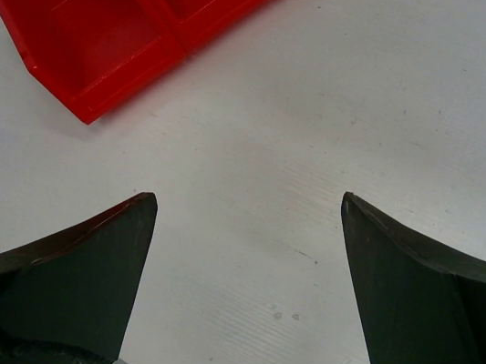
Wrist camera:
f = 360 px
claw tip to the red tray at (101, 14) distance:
14.0 in
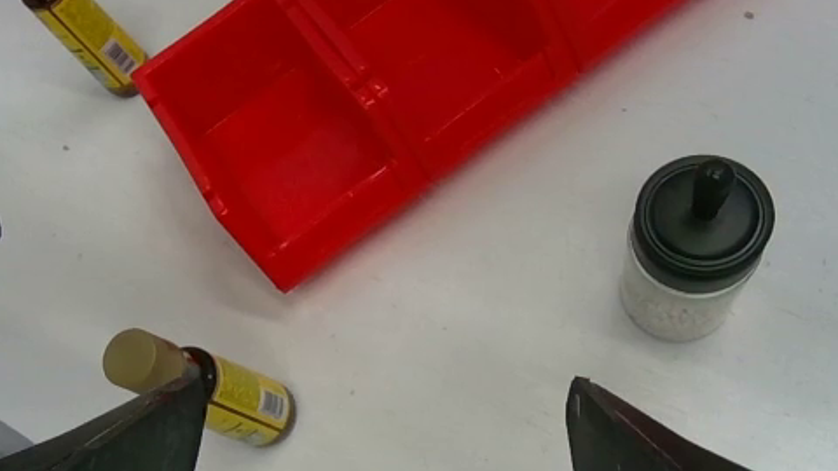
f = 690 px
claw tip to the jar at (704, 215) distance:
8.6 in
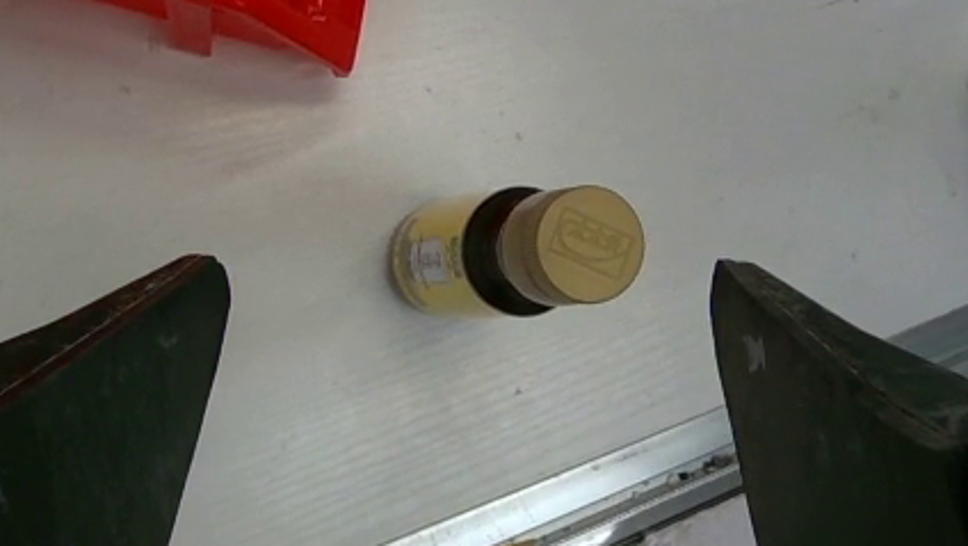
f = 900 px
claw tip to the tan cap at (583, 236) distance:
2.6 in
